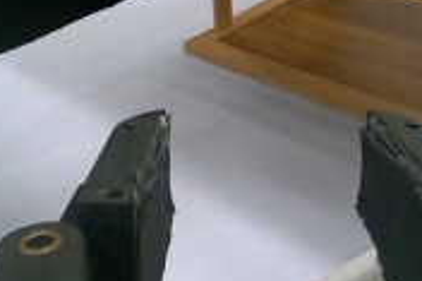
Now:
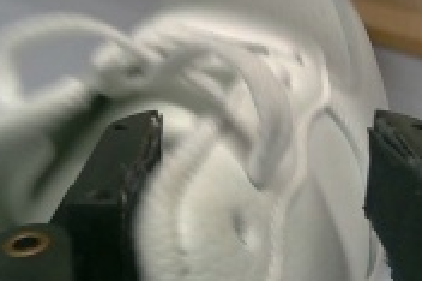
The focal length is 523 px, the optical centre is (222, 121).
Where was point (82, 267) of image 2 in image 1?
on the gripper
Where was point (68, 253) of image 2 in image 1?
on the gripper
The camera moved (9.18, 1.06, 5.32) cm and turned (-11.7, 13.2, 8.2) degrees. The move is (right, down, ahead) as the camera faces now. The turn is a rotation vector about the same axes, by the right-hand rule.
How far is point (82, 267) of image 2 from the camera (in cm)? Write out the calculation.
Match in image 1: it moves with the camera, so can't triangulate
Estimated depth ≈ 7.2 cm
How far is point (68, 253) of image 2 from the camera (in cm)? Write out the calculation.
Match in image 1: it moves with the camera, so can't triangulate
Estimated depth ≈ 6.4 cm
